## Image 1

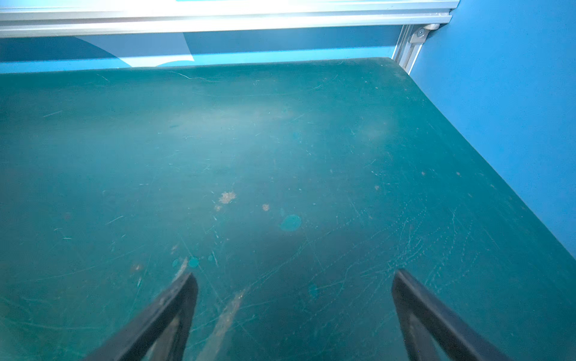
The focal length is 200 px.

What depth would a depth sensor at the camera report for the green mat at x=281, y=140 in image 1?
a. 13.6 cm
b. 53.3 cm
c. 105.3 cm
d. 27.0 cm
d
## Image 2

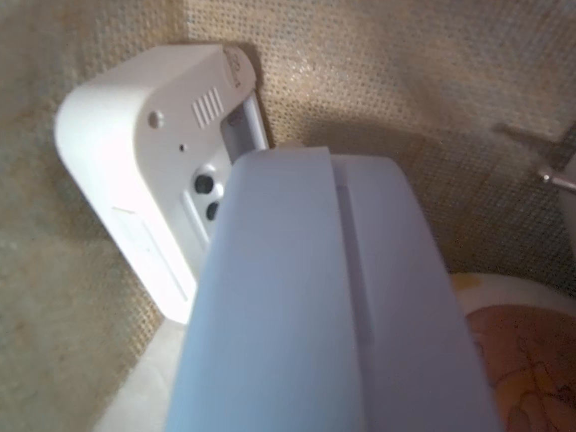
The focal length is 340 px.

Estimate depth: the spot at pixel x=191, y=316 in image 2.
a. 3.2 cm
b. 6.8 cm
b
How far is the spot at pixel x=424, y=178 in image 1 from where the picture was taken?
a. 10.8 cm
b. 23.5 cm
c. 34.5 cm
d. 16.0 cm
b
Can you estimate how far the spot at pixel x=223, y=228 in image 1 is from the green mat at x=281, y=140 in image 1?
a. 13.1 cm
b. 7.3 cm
a
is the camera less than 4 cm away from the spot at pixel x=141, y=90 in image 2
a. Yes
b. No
b
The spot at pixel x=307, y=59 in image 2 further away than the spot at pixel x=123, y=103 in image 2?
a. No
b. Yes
b
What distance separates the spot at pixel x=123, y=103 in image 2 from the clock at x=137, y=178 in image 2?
1.6 cm
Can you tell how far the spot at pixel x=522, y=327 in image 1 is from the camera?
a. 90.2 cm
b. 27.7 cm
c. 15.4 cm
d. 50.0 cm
c
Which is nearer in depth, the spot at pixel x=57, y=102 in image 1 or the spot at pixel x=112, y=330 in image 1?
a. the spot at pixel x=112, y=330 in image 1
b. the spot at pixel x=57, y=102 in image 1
a
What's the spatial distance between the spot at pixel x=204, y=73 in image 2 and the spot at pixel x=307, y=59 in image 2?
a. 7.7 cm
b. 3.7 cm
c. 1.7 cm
b
